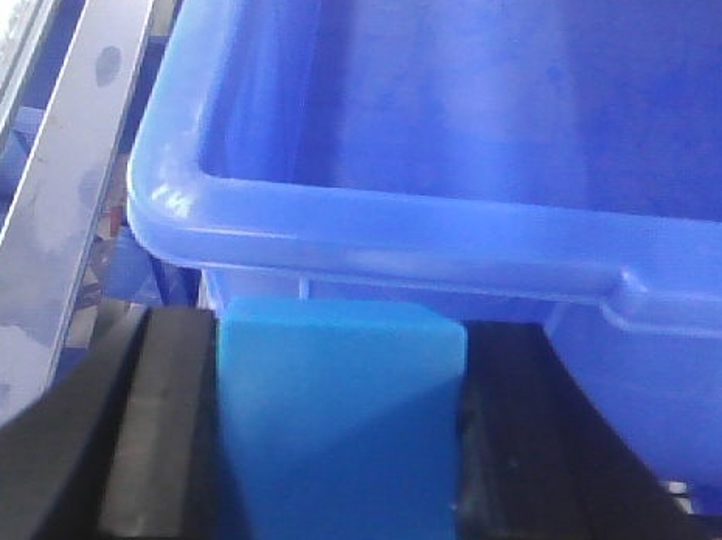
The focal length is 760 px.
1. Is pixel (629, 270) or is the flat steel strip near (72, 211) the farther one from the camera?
Measured from the camera, the farther of pixel (629, 270) and the flat steel strip near (72, 211) is the flat steel strip near (72, 211).
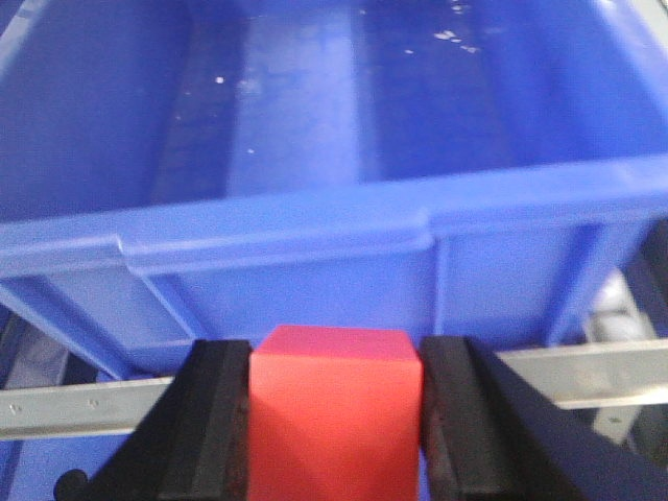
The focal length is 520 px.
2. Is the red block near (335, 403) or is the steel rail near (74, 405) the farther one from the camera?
Measured from the camera, the farther of the red block near (335, 403) and the steel rail near (74, 405) is the steel rail.
